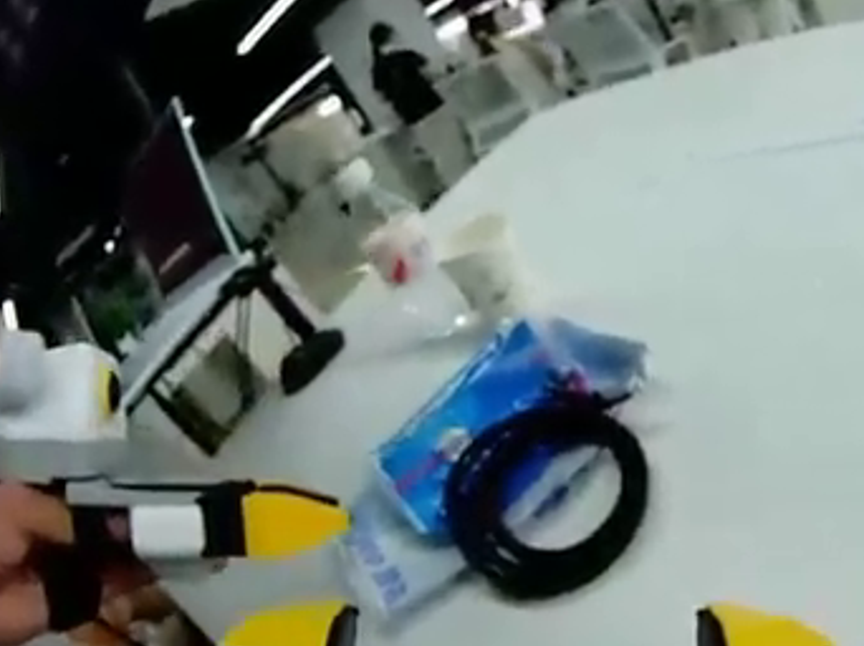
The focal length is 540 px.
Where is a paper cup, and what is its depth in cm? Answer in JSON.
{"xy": [478, 256], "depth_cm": 39.0}
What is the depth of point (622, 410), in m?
0.304
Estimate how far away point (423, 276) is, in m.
0.455
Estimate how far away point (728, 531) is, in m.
0.210
